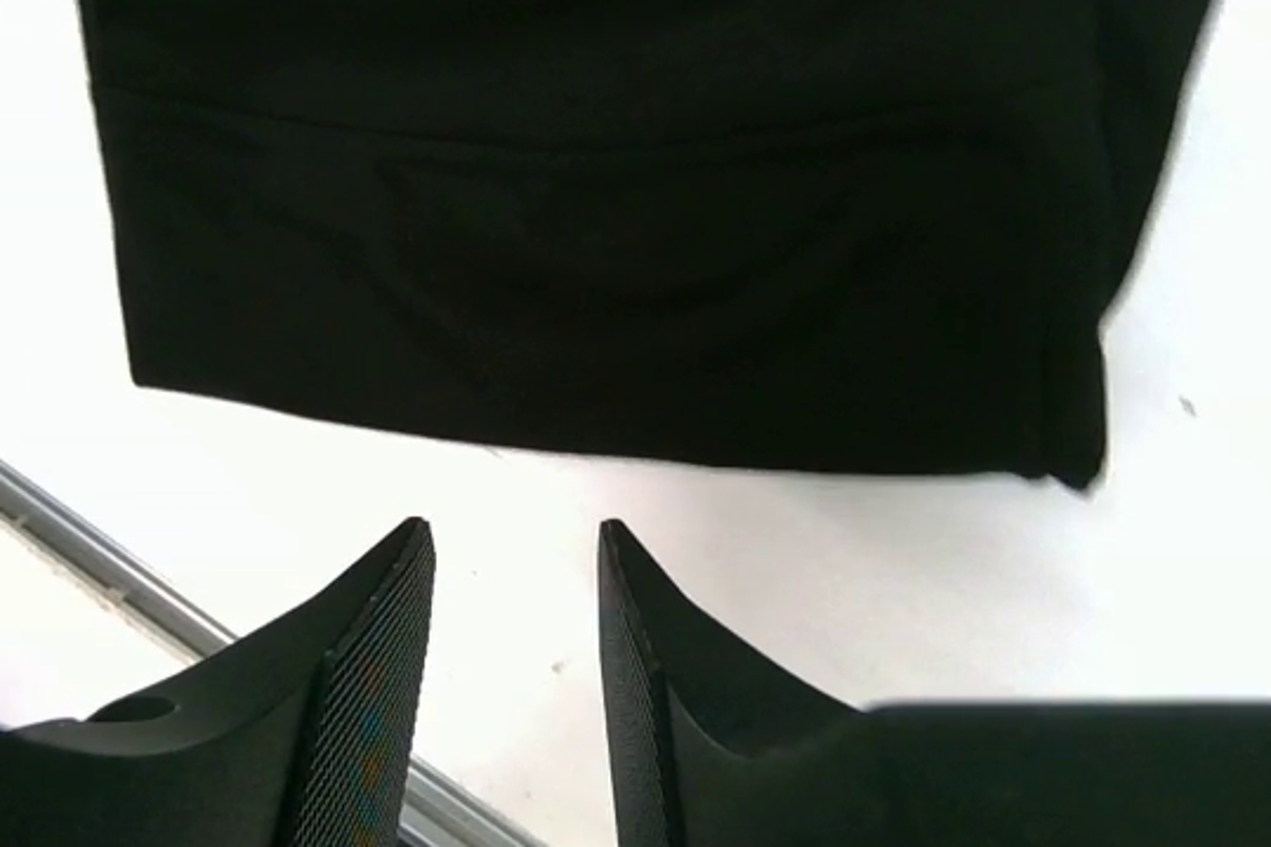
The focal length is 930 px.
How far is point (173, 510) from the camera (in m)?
0.393
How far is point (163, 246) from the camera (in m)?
0.326
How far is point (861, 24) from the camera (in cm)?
23.0
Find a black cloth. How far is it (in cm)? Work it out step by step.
Location: (699, 159)
Opposite edges: (107, 169), (1158, 169)
Apparent size = 1158 - 107 = 1051 px
Real size ≈ 32.0 cm
Distance from the camera = focal length * real size / apparent size = 930 * 32.0 / 1051 = 28.3 cm
